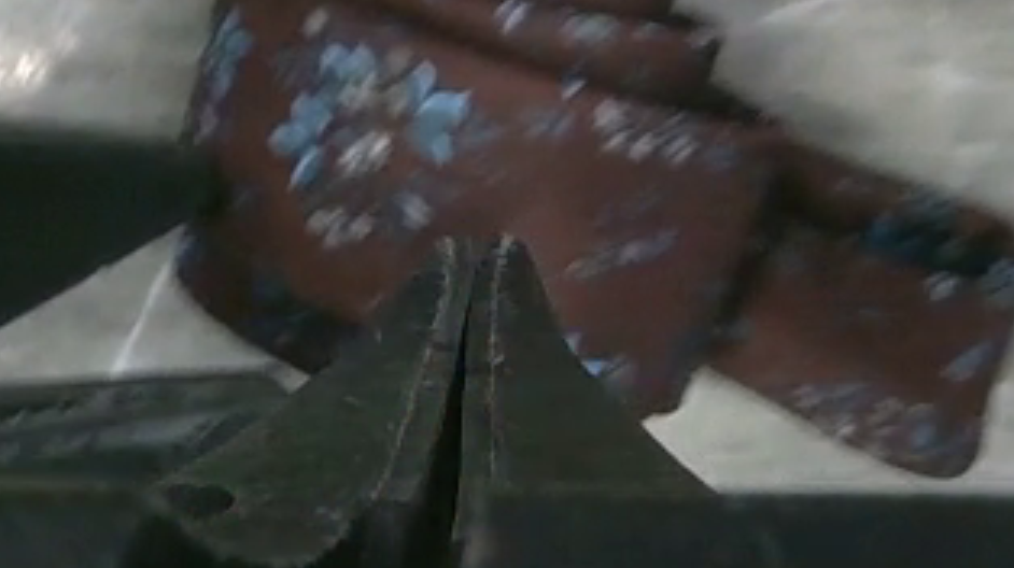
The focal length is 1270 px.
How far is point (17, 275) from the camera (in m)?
0.183
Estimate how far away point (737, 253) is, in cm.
17.3
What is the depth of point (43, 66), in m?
0.248
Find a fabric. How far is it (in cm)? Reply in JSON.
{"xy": [456, 56], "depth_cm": 17.0}
